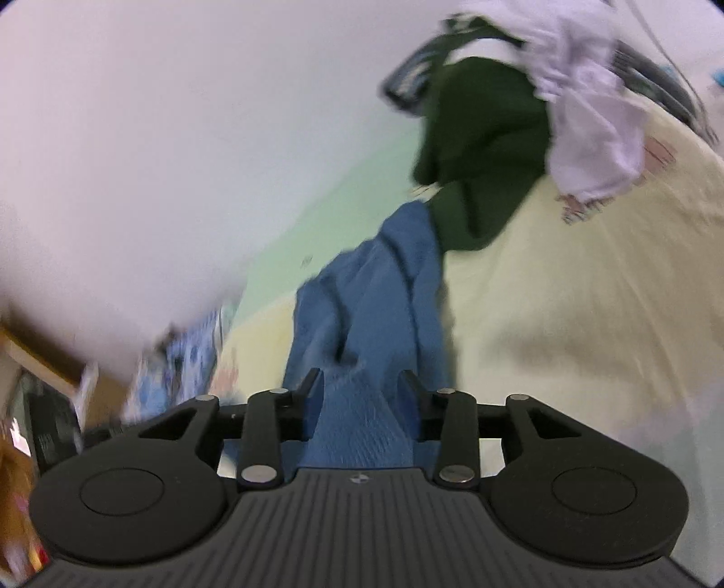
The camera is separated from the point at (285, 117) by 0.532 meters.
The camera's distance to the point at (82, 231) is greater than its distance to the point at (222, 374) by 0.236 meters.
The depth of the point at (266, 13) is 0.380 meters.
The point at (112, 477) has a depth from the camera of 0.043 meters.
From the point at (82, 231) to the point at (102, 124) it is 0.439 meters.
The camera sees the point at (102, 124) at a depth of 0.523 meters.
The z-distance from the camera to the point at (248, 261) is 0.820 meters.
